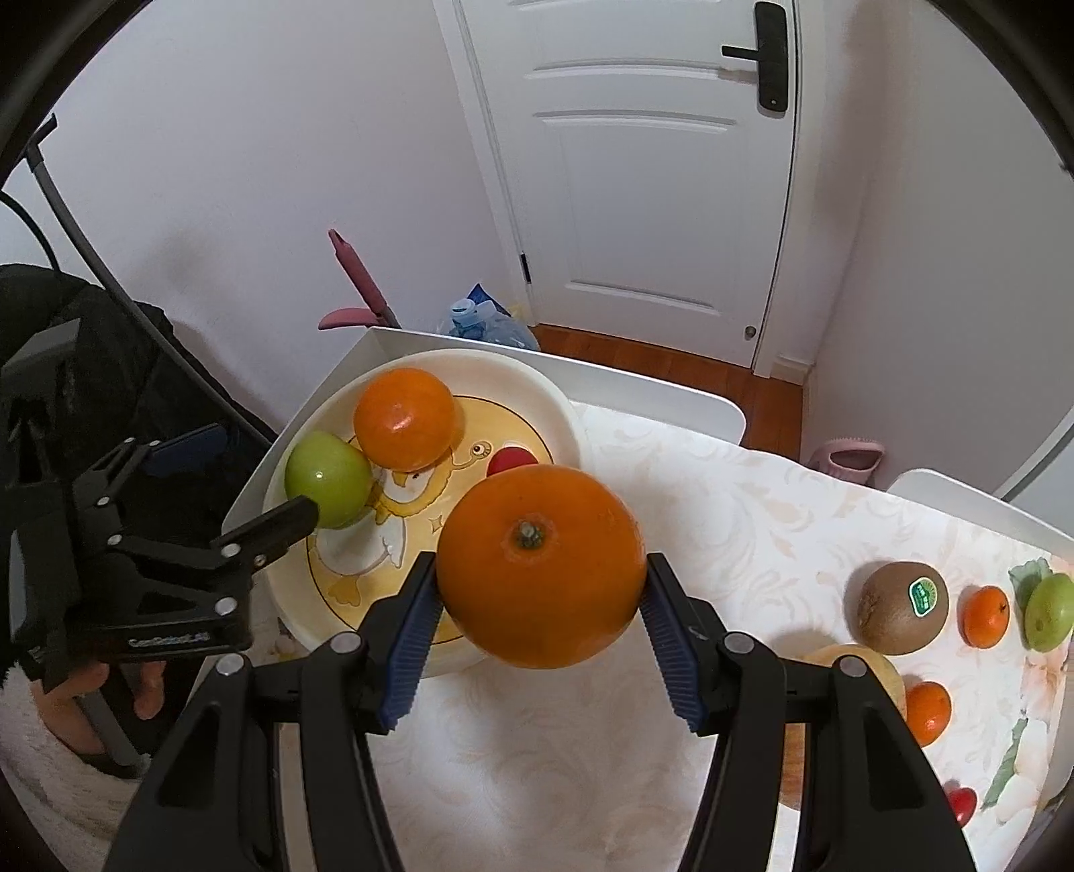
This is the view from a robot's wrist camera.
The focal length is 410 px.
Operator: To grasp the large orange seen at (538, 552), what opening width is needed? Answer in a sentence.
Robot: I'd say 5 centimeters.
